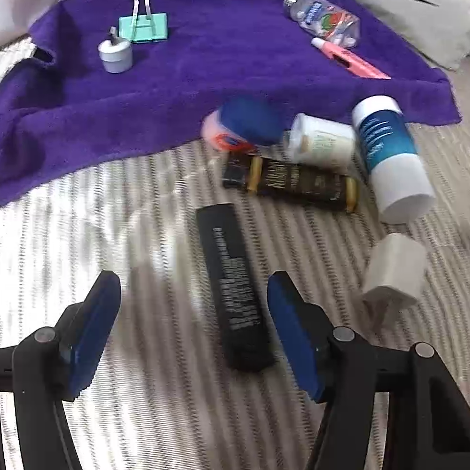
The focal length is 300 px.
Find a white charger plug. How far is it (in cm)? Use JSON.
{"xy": [393, 269], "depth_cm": 10.6}
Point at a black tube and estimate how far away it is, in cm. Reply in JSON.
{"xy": [235, 285], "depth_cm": 12.6}
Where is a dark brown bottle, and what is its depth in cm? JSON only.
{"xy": [295, 182], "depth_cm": 14.8}
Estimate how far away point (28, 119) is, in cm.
13.8
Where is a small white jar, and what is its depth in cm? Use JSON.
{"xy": [321, 144], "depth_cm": 14.4}
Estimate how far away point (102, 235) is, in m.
0.15
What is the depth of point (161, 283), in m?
0.13
